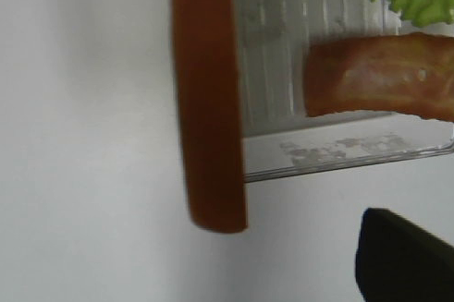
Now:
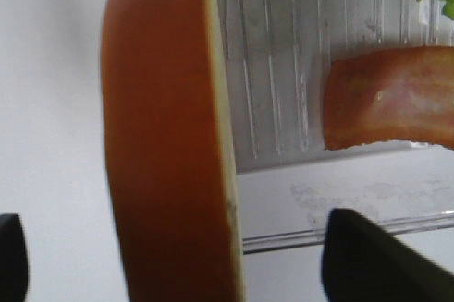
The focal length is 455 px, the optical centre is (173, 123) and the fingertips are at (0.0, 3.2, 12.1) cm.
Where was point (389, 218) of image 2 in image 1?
[354, 157]
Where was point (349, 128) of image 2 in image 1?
[325, 99]
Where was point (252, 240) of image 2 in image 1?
[251, 174]
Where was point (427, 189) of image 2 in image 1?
[383, 140]
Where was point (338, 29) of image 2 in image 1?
[314, 23]
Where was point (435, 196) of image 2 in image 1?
[390, 143]
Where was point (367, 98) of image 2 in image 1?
[338, 75]
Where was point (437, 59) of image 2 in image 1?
[389, 45]
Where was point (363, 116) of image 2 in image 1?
[335, 90]
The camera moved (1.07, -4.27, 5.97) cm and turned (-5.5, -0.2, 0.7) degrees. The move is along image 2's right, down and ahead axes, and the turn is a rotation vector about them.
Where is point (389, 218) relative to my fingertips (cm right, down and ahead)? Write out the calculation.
Match in image 1: (354, 157)
Lens distortion: small
Without the rotation = (354, 157) rotated by (5.5, 0.2, -0.7) degrees = (356, 111)
Parallax in y = 111 − 218 = -107 px
Pixels from centre = 111 − 123 = -12 px
Depth = (focal length × move down − pixels from centre × move ahead) / parallax = (455 × (-4.27) − (-12) × 5.97) / (-107) = (-1942.85 − (-71.64)) / (-107) = -1871.21 / (-107) = 17.5 cm
Right of the camera = (x − centre x) × depth / focal length = (389 − 173) × 17.5 / 455 = 8.3 cm
Down from the camera = (y − centre y) × depth / focal length = (218 − 123) × 17.5 / 455 = 3.7 cm
Offset = (right, down, depth) − fingertips = (8.3, 3.7, 17.5) − (0.0, 3.2, 12.1) = (8.3, 0.5, 5.4) cm
Between the fingers? no
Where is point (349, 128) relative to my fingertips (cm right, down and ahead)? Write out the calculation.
Match in image 1: (325, 99)
Lens distortion: small
Without the rotation = (325, 99) rotated by (5.5, 0.2, -0.7) degrees = (328, 53)
Parallax in y = 53 − 128 = -75 px
Pixels from centre = 53 − 123 = -70 px
Depth = (focal length × move down − pixels from centre × move ahead) / parallax = (455 × (-4.27) − (-70) × 5.97) / (-75) = (-1942.85 − (-417.9)) / (-75) = -1524.95 / (-75) = 20.3 cm
Right of the camera = (x − centre x) × depth / focal length = (349 − 173) × 20.3 / 455 = 7.9 cm
Down from the camera = (y − centre y) × depth / focal length = (128 − 123) × 20.3 / 455 = 0.2 cm
Offset = (right, down, depth) − fingertips = (7.9, 0.2, 20.3) − (0.0, 3.2, 12.1) = (7.9, -3.0, 8.2) cm
Between the fingers? no
